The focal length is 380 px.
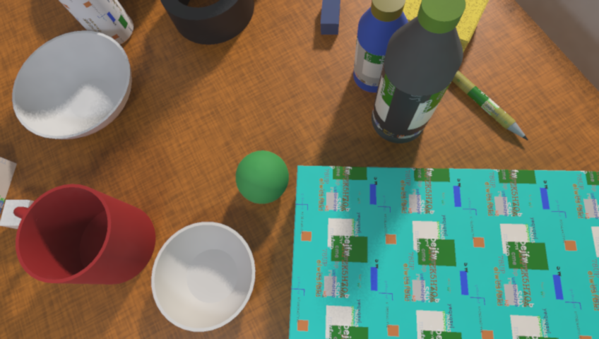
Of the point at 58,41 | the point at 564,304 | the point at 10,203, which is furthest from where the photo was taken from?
the point at 58,41

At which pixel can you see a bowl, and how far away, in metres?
(72, 85), 0.488 metres

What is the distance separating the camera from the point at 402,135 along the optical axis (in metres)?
0.411

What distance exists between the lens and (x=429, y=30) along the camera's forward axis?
0.897 feet

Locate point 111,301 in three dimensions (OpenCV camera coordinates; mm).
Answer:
(-201, 142, 407)

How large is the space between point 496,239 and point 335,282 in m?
0.147

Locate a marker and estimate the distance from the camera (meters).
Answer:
(487, 104), 0.427 meters

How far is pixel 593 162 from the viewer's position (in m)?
0.410

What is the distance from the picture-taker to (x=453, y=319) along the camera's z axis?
320mm

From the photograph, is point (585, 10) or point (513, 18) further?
point (585, 10)

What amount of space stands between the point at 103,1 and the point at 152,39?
0.242 ft

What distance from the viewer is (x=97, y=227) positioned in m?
0.429

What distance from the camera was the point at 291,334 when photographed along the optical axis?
1.072 feet

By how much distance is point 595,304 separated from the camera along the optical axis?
315 mm

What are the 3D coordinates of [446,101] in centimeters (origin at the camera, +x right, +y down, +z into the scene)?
(17.2, -8.0, 44.5)

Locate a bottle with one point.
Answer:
[417, 70]

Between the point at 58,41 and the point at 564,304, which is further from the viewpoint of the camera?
the point at 58,41

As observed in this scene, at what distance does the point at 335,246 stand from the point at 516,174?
0.181 m

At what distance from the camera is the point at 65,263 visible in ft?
1.276

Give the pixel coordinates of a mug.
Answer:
[80, 236]

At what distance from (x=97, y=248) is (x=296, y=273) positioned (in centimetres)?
23.6
